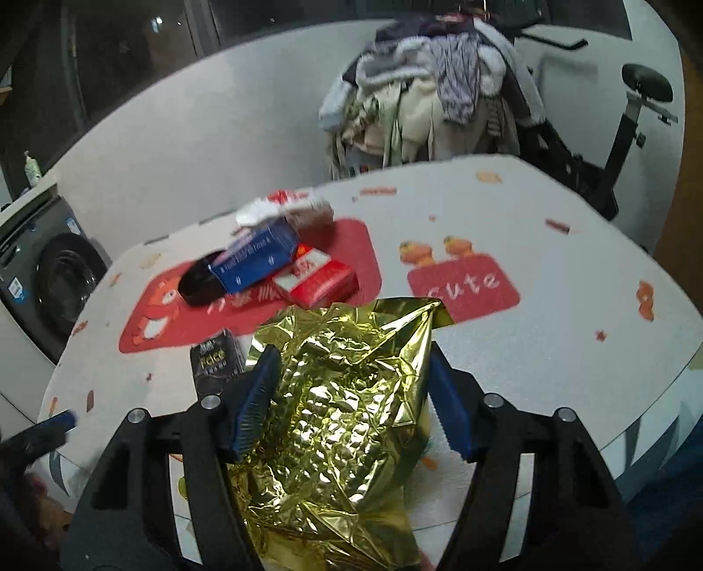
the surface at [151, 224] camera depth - 97.0 centimeters
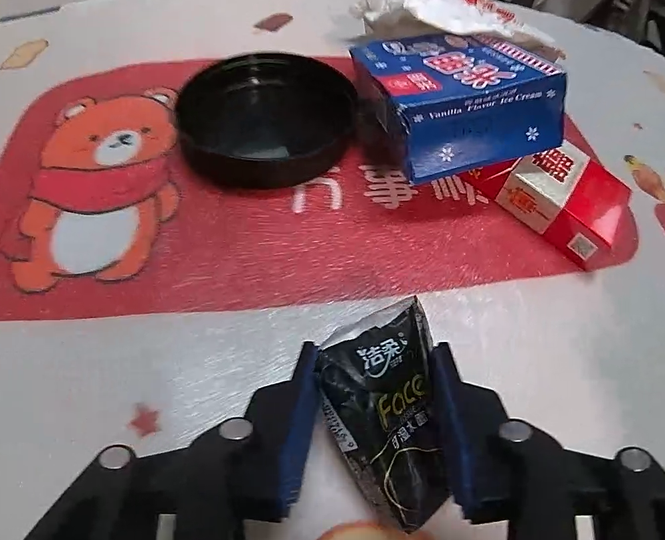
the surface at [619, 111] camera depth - 26.6 centimeters
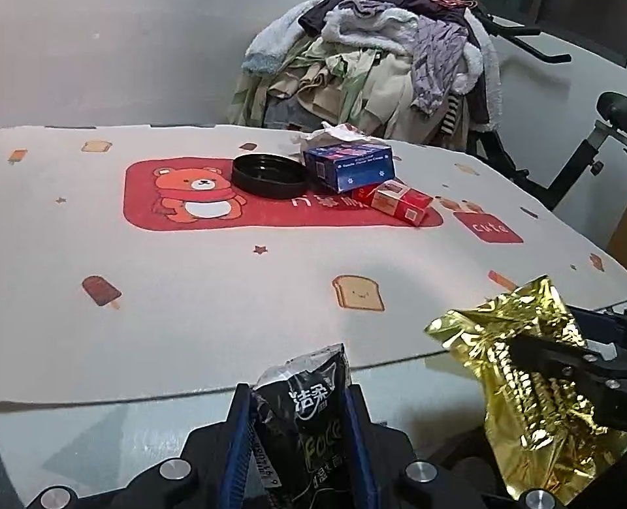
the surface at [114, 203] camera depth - 36.8 centimeters
